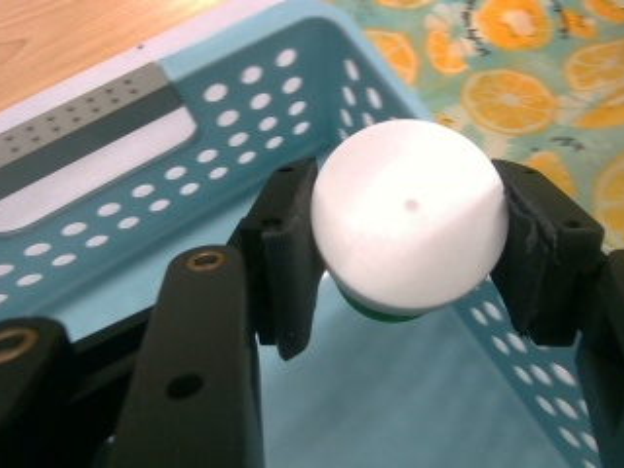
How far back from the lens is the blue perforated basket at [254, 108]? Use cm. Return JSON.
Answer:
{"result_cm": 17.2}
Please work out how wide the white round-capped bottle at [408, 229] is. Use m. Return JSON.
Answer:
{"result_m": 0.042}
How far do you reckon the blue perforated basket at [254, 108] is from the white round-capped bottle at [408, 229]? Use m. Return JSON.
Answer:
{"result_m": 0.119}
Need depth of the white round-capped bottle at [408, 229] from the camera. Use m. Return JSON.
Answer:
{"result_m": 0.080}
